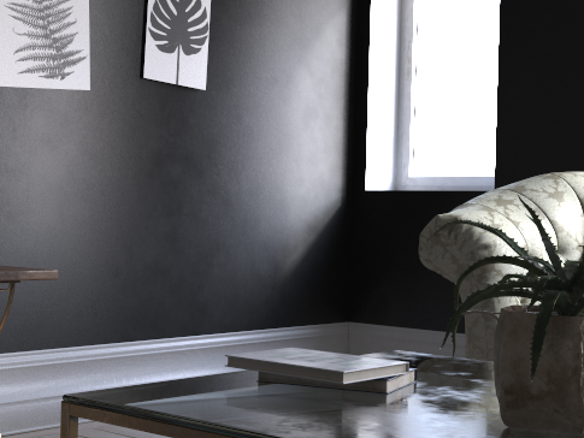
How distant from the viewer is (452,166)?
20.0ft

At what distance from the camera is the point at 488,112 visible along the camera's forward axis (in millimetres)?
5945

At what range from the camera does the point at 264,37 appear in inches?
217

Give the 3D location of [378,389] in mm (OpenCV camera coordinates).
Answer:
(170, 334, 2088)

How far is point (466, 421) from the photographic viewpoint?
1809 mm

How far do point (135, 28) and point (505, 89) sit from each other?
6.35ft

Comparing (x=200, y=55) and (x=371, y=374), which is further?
(x=200, y=55)

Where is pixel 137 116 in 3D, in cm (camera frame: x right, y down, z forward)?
(-70, -47, 486)

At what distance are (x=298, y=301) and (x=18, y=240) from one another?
6.02 ft

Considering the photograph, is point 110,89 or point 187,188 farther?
point 187,188

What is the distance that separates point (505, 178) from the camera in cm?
549

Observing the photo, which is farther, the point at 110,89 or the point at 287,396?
the point at 110,89

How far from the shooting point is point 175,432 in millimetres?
1778

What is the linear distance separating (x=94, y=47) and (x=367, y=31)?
1940 mm

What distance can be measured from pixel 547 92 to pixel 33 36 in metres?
2.53

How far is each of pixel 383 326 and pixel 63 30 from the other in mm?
2483

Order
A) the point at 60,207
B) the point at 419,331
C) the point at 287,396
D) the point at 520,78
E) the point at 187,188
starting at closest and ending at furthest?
the point at 287,396
the point at 60,207
the point at 187,188
the point at 520,78
the point at 419,331

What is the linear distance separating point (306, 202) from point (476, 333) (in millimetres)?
2238

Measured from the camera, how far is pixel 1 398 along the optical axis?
4313 millimetres

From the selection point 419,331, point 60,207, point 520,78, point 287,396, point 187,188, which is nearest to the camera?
point 287,396

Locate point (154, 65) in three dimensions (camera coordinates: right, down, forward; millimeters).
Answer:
(-630, -705, 4910)

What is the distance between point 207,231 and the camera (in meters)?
5.22

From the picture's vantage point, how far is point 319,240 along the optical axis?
590cm
